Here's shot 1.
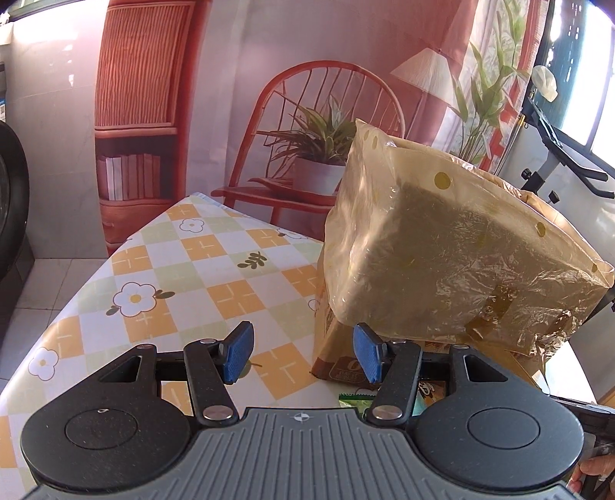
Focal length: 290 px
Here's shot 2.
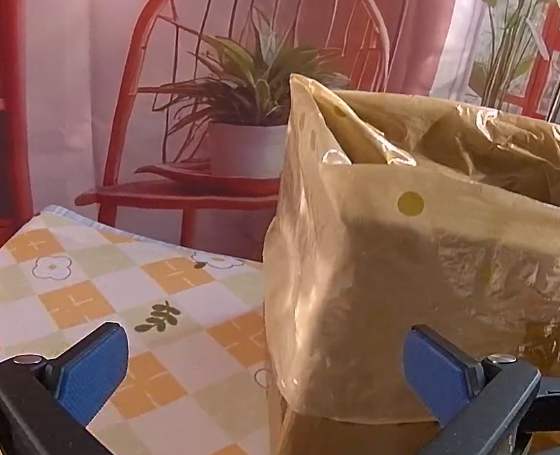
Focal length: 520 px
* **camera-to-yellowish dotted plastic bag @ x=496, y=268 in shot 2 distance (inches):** 8.4
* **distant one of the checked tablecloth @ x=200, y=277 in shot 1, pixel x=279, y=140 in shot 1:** pixel x=279, y=140 in shot 1
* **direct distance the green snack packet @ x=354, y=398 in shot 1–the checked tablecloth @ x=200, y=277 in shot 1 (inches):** 9.2
